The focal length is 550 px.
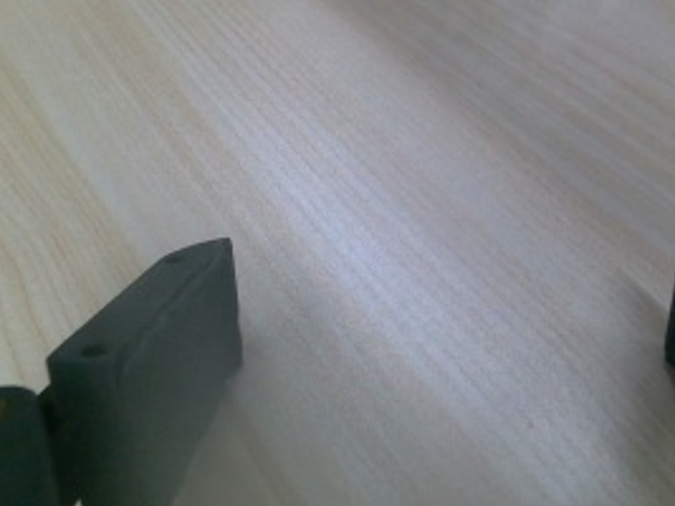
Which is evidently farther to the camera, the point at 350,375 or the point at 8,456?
the point at 350,375

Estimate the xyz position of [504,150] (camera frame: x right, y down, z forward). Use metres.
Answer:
(0.038, -0.023, 0.119)

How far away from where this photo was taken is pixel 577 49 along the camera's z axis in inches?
5.16

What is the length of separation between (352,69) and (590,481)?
4.07 inches

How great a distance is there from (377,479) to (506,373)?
29mm

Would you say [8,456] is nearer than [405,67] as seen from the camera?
Yes

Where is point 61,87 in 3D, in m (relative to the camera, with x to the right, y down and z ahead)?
(-0.067, -0.041, 0.142)

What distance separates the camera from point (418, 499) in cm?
9.0

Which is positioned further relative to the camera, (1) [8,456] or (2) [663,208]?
(2) [663,208]

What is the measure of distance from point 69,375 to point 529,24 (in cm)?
13.1

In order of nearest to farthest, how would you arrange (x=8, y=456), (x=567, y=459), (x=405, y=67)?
(x=8, y=456) < (x=567, y=459) < (x=405, y=67)

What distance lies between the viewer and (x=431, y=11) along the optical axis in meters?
0.142

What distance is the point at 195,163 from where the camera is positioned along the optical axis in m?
0.127

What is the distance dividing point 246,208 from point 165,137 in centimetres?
2.9

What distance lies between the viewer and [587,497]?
3.40 inches

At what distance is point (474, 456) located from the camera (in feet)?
0.300

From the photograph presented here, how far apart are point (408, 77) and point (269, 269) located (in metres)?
0.059

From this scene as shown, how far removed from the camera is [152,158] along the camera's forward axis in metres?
0.129

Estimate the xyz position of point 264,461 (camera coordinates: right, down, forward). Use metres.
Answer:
(-0.012, 0.035, 0.096)

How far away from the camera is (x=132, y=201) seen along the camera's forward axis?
0.406 ft

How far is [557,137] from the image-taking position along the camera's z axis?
0.119 metres

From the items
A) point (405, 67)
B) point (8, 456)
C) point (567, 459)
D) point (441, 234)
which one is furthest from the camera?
point (405, 67)
